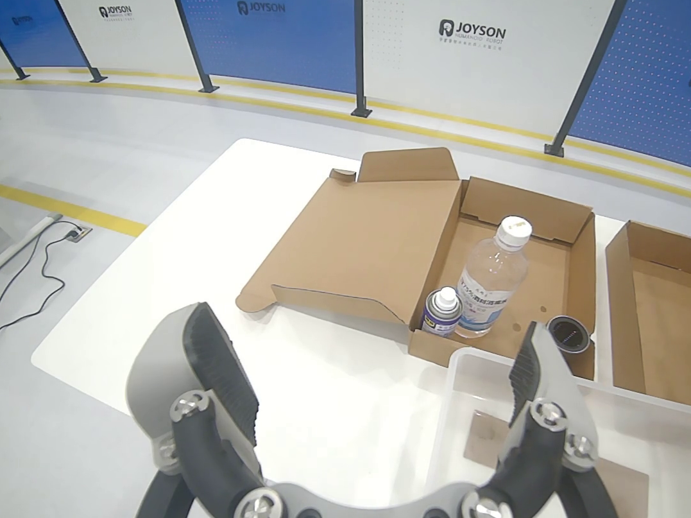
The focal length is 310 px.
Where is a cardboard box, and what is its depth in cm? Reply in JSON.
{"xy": [371, 244], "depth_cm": 47.2}
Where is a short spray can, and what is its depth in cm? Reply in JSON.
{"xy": [443, 306], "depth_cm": 33.9}
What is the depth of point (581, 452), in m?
0.08
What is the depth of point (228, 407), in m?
0.09
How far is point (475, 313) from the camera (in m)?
0.37
